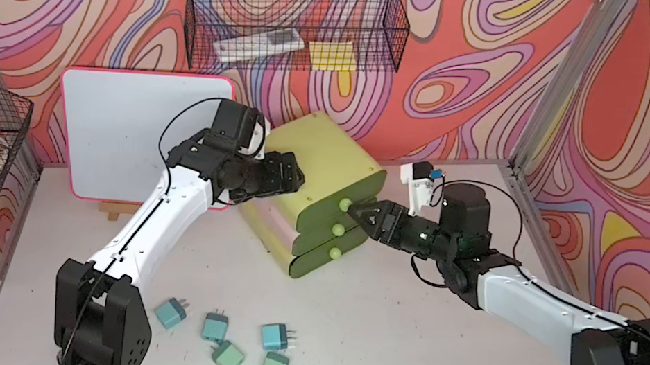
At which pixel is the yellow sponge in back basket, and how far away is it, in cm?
(325, 51), 92.0 cm
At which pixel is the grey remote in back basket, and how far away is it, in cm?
(285, 38), 89.7 cm
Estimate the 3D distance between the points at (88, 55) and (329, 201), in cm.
58.2
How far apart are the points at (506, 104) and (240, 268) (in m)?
0.703
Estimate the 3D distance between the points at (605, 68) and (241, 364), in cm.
89.1
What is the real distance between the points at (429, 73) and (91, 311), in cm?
86.0
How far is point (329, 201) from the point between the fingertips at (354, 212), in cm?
5.1
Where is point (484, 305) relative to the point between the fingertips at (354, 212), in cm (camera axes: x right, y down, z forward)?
12.3, 12.1, -22.4
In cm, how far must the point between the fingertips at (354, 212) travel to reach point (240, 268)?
28.3
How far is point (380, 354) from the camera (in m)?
0.924
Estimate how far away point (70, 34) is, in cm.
100.1
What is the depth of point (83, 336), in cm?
55.9
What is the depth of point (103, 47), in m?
1.027
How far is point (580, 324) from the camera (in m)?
0.508
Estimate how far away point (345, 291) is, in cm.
101.9
